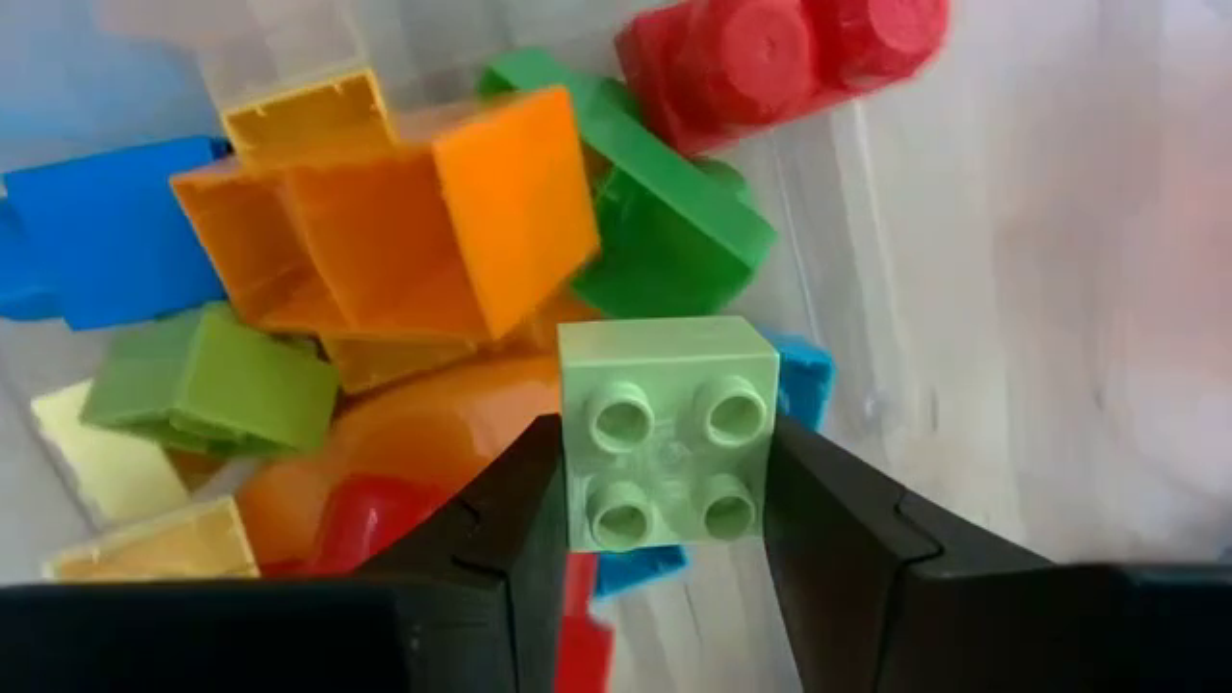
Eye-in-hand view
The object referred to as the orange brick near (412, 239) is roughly 68 mm long.
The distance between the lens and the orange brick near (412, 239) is 101 mm.
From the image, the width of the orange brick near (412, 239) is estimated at 30 mm.
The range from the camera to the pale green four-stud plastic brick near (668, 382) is 91 mm.
